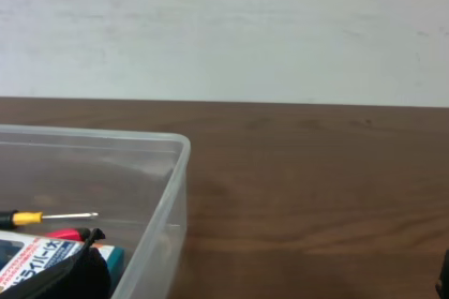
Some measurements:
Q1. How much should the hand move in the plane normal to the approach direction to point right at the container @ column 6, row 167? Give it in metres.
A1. 0.241 m to the left / 0.073 m down

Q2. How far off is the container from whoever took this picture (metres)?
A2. About 0.312 m

